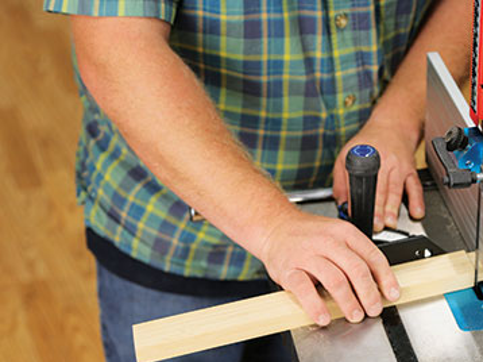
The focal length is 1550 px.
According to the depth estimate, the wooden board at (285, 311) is 5.3 feet from the camera.
